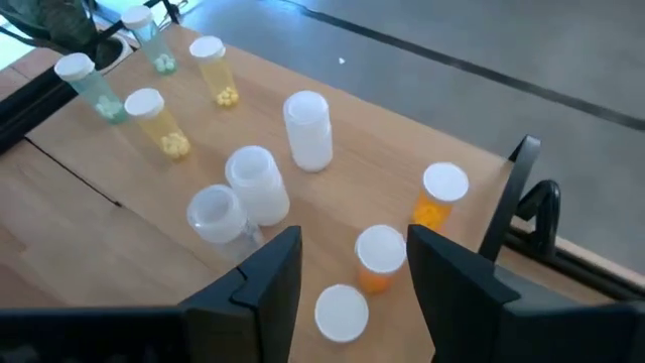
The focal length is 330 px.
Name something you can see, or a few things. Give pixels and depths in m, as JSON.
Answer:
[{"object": "shelf", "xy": [333, 237], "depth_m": 0.244}, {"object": "orange bottles", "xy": [378, 256], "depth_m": 0.173}, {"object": "white bottles", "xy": [256, 182], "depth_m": 0.203}, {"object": "yellow bottles", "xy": [160, 120], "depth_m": 0.246}, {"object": "green bottles", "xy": [86, 86], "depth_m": 0.273}]

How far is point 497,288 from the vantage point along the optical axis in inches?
2.52

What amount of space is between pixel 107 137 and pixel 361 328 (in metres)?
0.28

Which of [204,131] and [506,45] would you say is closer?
[204,131]

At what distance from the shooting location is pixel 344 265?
0.762 ft

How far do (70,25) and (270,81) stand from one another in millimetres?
293

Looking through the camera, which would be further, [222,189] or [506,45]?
[506,45]

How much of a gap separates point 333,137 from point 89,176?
0.21 m

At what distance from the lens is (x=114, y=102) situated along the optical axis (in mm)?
299

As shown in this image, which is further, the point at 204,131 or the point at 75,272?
the point at 75,272

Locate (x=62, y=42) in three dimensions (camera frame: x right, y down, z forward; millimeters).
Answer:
(-345, -179, 418)

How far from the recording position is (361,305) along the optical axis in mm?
186

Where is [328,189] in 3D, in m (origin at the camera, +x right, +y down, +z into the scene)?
(-0.001, 0.006, 0.264)

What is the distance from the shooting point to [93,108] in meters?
0.32

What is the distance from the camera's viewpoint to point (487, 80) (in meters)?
1.67

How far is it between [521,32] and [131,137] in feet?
7.10

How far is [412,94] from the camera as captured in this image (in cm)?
163.8

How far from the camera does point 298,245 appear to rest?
9.3 cm
